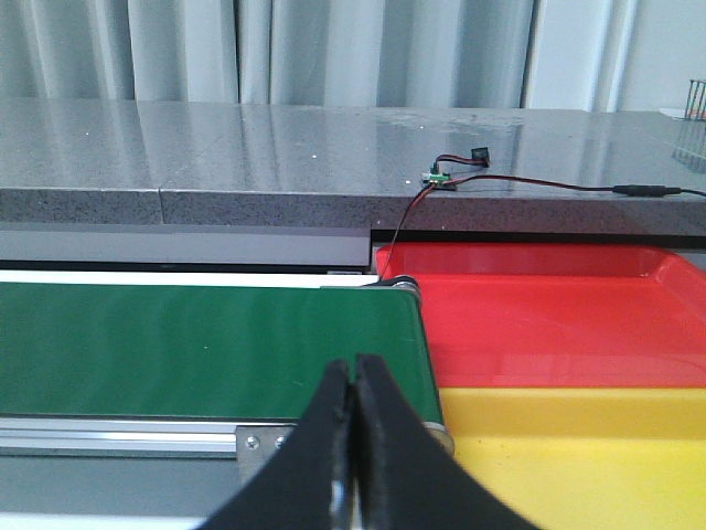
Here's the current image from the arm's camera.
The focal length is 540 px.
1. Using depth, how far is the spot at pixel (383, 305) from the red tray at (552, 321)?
208mm
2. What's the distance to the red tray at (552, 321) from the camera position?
517mm
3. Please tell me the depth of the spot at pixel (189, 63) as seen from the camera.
1096mm
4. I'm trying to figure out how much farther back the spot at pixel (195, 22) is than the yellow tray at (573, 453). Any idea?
705mm
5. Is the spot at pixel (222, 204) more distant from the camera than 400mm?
Yep
